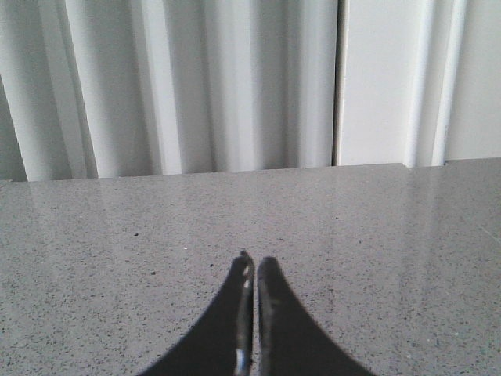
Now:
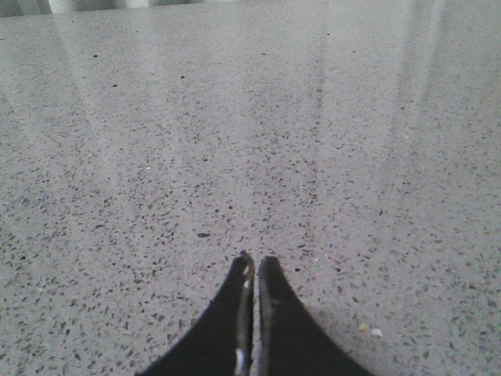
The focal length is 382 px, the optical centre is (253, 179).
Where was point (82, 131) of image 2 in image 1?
[125, 331]
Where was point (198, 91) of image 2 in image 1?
hidden
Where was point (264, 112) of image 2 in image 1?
hidden
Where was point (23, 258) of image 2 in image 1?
out of view
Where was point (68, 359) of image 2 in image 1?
out of view
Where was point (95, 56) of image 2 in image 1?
[136, 234]
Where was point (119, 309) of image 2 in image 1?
out of view
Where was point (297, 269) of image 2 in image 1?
out of view
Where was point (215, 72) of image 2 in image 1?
hidden
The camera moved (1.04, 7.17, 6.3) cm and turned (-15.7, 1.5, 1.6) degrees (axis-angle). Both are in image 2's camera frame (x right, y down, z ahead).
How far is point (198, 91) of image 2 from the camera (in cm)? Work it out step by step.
Match in image 1: hidden, so can't triangulate
Estimated depth ≈ 32.5 cm
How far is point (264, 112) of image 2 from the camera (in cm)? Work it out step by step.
Match in image 1: hidden, so can't triangulate
Estimated depth ≈ 28.9 cm
